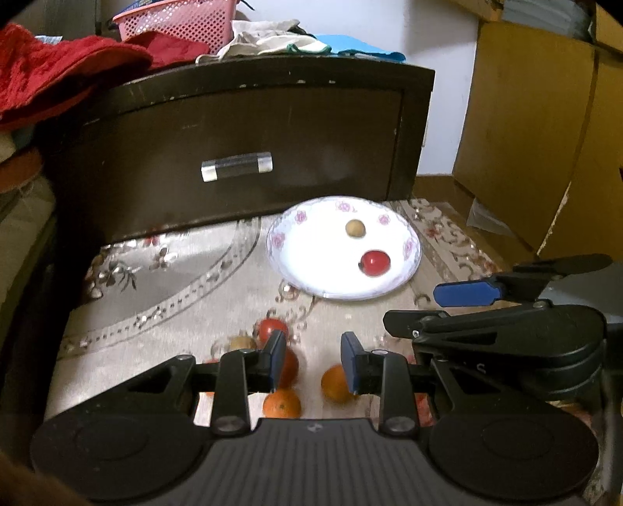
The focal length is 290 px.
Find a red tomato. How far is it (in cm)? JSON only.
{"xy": [375, 262], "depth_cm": 31.3}
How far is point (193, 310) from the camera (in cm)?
29.8
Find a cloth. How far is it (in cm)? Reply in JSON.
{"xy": [342, 44], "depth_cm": 43.0}
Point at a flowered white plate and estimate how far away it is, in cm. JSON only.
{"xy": [310, 246], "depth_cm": 36.2}
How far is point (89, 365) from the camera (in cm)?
23.0
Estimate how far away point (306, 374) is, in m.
0.25
